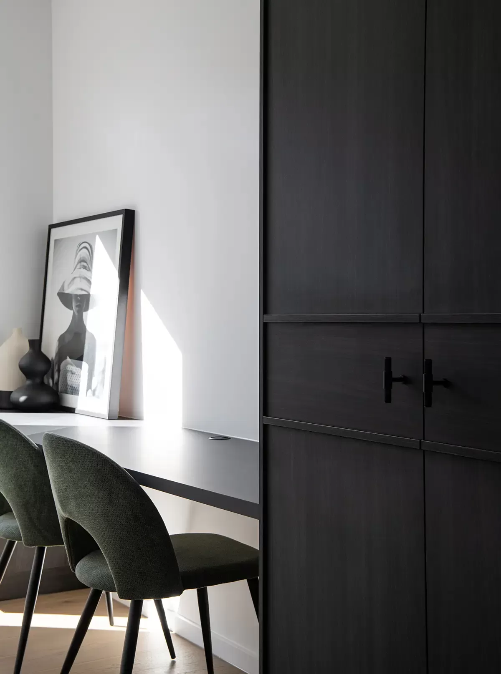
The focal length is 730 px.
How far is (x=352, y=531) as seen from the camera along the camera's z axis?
1355 mm

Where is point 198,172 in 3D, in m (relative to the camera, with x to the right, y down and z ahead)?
(-0.21, -0.65, 2.86)

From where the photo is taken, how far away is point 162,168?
3090 mm

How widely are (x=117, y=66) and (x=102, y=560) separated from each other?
2361 millimetres

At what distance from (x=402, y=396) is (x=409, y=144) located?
17.3 inches

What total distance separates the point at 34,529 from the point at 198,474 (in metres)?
0.68

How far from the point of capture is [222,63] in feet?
8.91

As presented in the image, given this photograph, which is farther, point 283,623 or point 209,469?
point 209,469

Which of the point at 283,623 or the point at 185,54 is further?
the point at 185,54

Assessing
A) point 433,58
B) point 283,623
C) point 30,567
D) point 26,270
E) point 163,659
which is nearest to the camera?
point 433,58

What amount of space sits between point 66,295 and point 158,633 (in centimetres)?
171

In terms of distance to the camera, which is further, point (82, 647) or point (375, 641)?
point (82, 647)

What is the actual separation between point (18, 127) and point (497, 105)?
3.33 m

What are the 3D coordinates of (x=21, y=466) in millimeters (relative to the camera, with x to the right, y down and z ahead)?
(-728, 412, 2305)

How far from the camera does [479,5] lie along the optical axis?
1132mm

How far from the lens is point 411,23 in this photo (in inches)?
49.3

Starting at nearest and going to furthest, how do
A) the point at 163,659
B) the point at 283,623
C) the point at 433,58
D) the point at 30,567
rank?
the point at 433,58 < the point at 283,623 < the point at 163,659 < the point at 30,567

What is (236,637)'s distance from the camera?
8.66 ft

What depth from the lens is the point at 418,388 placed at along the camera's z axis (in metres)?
1.25

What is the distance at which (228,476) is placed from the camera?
1988mm

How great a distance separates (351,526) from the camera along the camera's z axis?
1357mm

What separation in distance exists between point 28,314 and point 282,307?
2.77m

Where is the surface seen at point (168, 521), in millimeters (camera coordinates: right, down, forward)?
(-346, 782, 3062)
